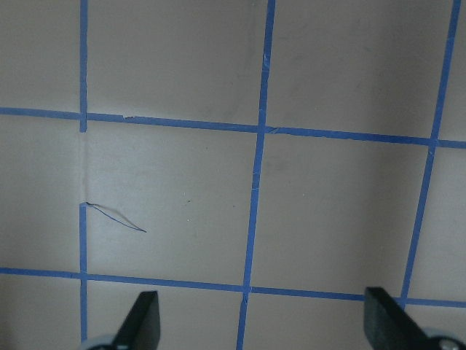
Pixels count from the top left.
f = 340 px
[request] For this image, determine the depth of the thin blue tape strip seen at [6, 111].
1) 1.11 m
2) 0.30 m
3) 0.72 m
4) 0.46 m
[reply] 4
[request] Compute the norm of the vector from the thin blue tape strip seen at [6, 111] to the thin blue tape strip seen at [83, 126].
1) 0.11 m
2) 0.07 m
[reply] 1
